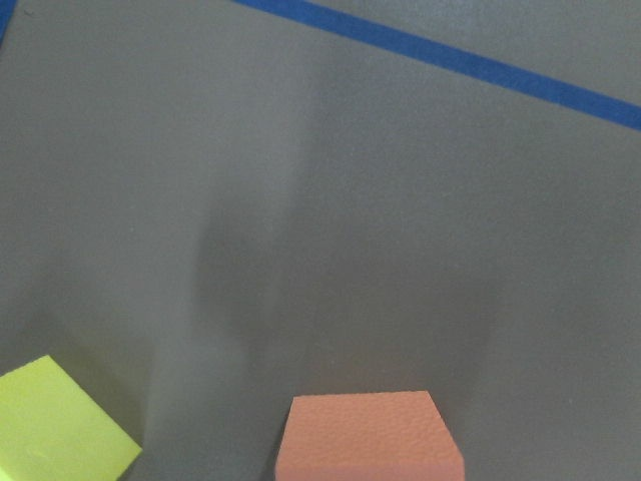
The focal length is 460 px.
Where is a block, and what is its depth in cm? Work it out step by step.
Location: (382, 436)
Edges: (283, 435), (450, 435)
Span in the image = 450 − 283 = 167 px
Physical span ≈ 6.0 cm
Distance = focal length × physical span / span in the image = 460 × 6.0 / 167 = 16.5 cm
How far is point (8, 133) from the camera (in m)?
0.212
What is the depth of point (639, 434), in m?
0.205
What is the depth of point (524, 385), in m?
0.206
